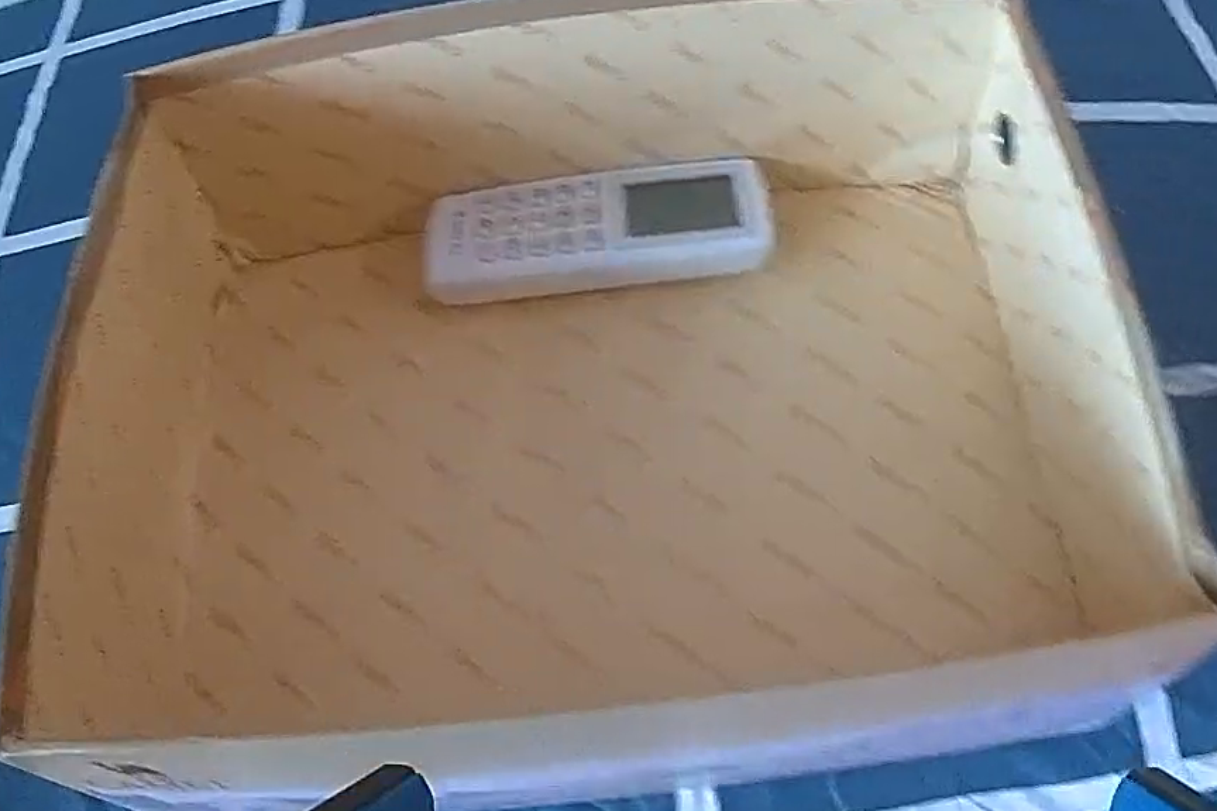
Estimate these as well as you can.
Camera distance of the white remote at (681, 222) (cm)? approximately 38 centimetres
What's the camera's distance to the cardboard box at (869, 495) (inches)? approximately 14 inches
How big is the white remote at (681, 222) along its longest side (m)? approximately 0.13 metres
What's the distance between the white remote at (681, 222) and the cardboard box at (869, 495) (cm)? approximately 12 centimetres
